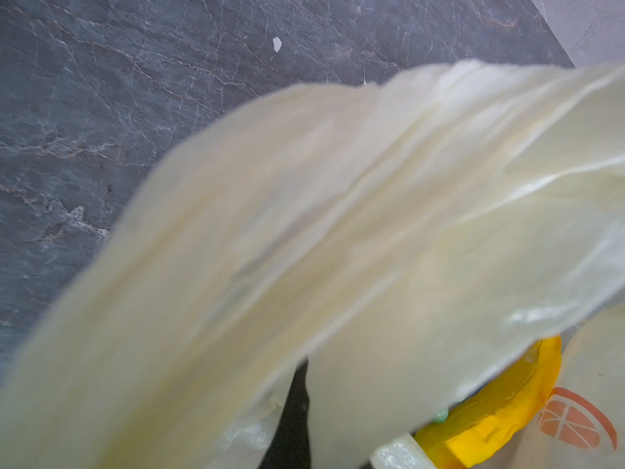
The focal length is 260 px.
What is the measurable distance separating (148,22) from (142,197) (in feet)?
0.306

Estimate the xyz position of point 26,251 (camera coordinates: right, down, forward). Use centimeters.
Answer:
(-12.4, 0.7, 11.6)

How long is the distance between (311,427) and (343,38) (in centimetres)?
22.8

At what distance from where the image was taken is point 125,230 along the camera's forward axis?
0.130 m

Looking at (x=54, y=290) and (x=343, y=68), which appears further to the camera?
(x=343, y=68)

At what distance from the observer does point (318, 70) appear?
7.26 inches

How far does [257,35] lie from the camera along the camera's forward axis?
0.552ft

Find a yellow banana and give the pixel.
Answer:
(501, 405)

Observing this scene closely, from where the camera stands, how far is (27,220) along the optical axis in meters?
0.117

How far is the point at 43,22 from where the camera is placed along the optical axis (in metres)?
0.124

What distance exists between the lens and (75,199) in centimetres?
12.4

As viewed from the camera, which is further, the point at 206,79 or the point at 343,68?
the point at 343,68

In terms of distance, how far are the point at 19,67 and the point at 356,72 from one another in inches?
7.53

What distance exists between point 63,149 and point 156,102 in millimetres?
47

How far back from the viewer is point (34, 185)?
0.119m

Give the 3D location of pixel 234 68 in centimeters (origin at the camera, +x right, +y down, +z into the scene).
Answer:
(-4.8, -9.7, 16.0)

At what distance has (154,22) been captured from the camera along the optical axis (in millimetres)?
144

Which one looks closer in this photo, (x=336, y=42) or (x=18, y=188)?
(x=18, y=188)
